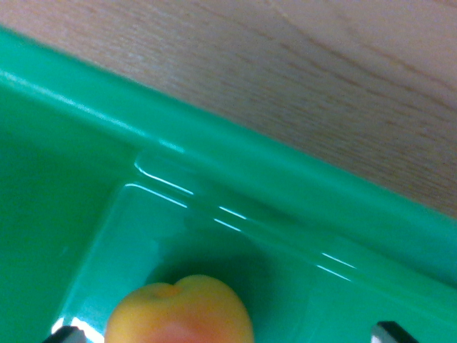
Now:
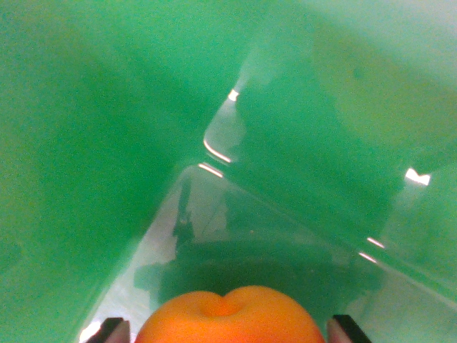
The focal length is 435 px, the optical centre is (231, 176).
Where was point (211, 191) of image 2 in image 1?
[145, 204]
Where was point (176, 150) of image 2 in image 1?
[114, 174]
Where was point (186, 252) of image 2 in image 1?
[129, 253]
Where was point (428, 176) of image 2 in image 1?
hidden
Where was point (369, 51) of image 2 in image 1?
[255, 85]
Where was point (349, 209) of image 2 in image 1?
[251, 207]
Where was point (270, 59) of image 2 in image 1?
[181, 97]
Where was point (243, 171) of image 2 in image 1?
[168, 185]
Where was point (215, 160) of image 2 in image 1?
[145, 179]
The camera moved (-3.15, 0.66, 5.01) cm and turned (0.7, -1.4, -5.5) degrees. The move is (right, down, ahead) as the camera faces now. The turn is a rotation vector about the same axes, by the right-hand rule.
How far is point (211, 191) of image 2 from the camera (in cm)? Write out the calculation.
In image 1: (145, 204)
Lens distortion: small
Without the rotation = (145, 204) rotated by (-0.7, 1.4, 5.5) degrees = (153, 201)
Parallax in x = 153 − 211 = -58 px
Pixels from centre = 153 − 231 = -78 px
Depth = (focal length × move right − pixels from centre × move ahead) / parallax = (435 × (-3.15) − (-78) × 5.01) / (-58) = (-1370.25 − (-390.78)) / (-58) = -979.47 / (-58) = 16.9 cm
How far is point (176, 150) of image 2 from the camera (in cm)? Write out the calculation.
In image 1: (114, 174)
Lens distortion: small
Without the rotation = (114, 174) rotated by (-0.7, 1.4, 5.5) degrees = (126, 169)
Parallax in x = 126 − 176 = -50 px
Pixels from centre = 126 − 231 = -105 px
Depth = (focal length × move right − pixels from centre × move ahead) / parallax = (435 × (-3.15) − (-105) × 5.01) / (-50) = (-1370.25 − (-526.05)) / (-50) = -844.2 / (-50) = 16.9 cm
